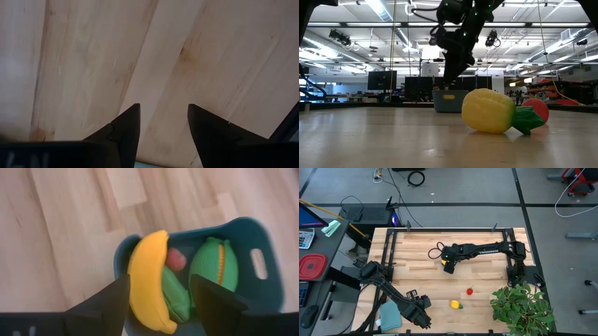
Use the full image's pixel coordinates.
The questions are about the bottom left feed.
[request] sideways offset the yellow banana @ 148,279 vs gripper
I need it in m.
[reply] 0.011m to the left
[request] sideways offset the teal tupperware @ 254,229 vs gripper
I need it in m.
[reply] 0.107m to the right
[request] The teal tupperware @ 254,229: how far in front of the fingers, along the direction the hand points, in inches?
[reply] 2.7in
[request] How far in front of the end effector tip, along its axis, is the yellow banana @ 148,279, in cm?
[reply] 1.7cm
